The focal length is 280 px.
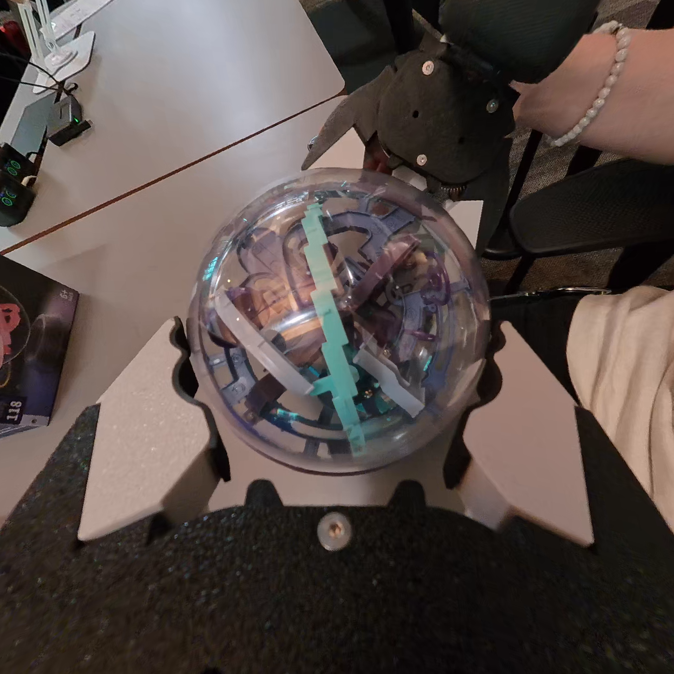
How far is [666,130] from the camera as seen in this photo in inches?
8.03

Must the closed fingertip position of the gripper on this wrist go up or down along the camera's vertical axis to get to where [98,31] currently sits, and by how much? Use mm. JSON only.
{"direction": "up", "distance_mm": 825}

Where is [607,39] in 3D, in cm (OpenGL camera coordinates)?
(17.7, 19.5, -18.5)

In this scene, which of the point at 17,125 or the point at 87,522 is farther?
the point at 17,125

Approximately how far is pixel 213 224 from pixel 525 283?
101.8 cm

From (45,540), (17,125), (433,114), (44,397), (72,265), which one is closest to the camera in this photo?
(45,540)

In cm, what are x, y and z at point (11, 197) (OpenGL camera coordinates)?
(-54.5, 23.3, -47.3)

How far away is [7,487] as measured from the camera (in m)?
0.282

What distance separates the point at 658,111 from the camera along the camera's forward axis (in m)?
0.198

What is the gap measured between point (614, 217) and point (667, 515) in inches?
9.62

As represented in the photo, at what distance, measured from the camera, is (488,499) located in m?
0.062

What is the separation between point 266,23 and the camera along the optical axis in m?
0.537

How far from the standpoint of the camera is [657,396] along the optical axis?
208 millimetres

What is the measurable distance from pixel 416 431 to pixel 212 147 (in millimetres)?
496

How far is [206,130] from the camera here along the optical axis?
1.457 ft

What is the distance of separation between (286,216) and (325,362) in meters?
0.064

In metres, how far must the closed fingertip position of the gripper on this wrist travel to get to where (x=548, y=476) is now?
0.111

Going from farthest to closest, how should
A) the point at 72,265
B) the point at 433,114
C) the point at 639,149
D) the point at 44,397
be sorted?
the point at 72,265, the point at 44,397, the point at 639,149, the point at 433,114

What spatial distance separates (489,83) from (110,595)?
239 millimetres

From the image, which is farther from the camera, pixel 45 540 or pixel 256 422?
pixel 256 422

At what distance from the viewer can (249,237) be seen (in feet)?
0.380

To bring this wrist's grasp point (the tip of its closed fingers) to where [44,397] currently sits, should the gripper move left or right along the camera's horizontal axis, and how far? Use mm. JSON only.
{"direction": "left", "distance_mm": 310}

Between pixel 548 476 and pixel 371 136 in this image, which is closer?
pixel 548 476

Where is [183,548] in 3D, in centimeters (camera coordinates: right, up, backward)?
(-2.6, -3.6, -4.8)

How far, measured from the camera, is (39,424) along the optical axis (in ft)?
0.952

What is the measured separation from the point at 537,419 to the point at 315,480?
176 mm

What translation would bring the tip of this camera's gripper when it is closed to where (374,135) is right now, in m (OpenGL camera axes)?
(0.023, 0.109, -0.021)
